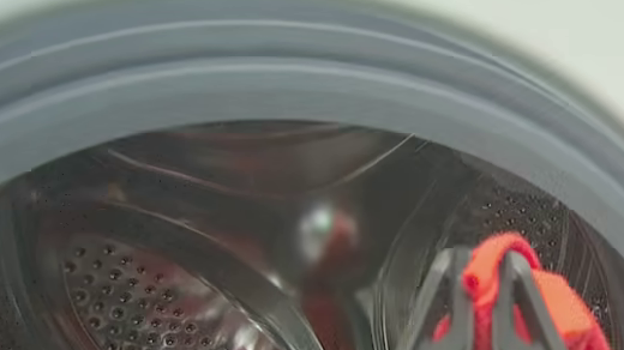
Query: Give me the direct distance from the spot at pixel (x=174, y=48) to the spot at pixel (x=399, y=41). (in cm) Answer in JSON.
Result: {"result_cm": 4.4}
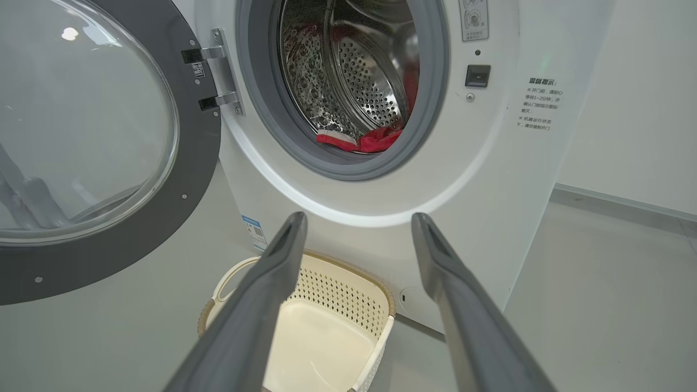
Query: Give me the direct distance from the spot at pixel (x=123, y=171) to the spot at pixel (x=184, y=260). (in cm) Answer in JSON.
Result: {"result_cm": 42.3}
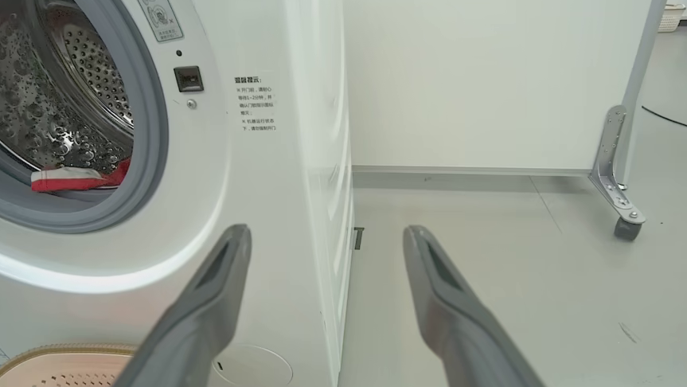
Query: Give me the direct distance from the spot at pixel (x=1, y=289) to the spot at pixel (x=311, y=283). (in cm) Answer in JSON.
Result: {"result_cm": 39.0}
